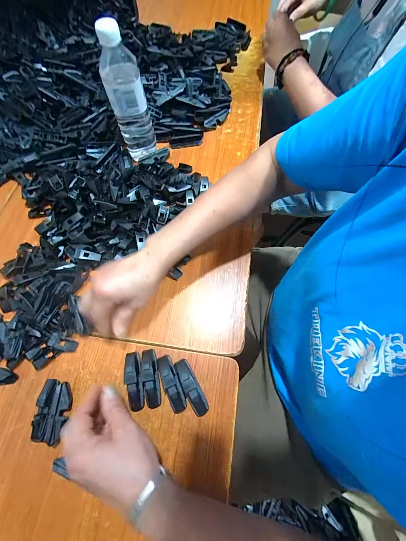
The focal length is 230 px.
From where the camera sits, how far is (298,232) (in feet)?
2.897

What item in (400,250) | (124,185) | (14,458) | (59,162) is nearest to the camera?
(400,250)

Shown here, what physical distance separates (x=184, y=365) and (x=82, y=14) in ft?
3.319

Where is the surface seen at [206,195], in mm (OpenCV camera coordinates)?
(5, -105, 320)

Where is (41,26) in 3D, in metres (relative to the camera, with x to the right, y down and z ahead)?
(-0.459, -0.692, 0.650)

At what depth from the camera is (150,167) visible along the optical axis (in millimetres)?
491

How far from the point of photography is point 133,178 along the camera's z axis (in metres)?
0.450

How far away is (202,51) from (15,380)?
2.825ft

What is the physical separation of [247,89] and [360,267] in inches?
24.22

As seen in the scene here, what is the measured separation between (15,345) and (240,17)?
1.136 m

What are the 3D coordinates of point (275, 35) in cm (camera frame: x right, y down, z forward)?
(16.3, -52.6, 51.2)

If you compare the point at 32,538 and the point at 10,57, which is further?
the point at 10,57

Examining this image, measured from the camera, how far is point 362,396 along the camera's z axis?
19.5 cm

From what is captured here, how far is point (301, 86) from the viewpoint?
1.615 ft

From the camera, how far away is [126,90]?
0.383 meters

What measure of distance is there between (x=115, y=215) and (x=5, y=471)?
0.394 meters

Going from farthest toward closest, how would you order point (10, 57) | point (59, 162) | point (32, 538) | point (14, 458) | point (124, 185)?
1. point (10, 57)
2. point (59, 162)
3. point (124, 185)
4. point (14, 458)
5. point (32, 538)

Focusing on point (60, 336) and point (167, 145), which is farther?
point (167, 145)

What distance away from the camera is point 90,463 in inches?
8.74

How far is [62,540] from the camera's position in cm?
27.5

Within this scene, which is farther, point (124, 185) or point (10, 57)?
point (10, 57)

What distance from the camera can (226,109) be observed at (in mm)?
545

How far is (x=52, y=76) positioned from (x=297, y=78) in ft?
1.836
